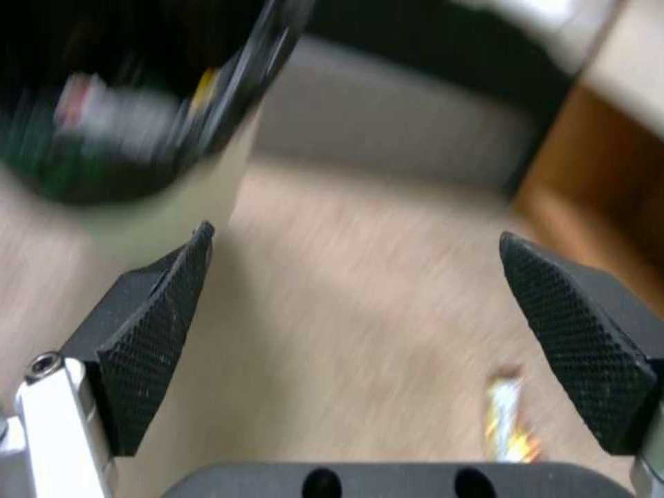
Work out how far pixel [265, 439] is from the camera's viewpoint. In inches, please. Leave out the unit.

14.0

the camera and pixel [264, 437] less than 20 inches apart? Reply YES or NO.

YES

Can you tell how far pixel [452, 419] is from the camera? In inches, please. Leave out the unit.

16.5

